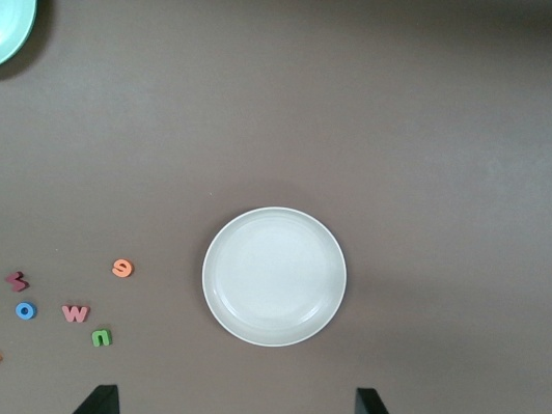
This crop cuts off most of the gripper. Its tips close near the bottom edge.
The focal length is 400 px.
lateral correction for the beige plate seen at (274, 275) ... right
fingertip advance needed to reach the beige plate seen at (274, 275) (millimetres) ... 408
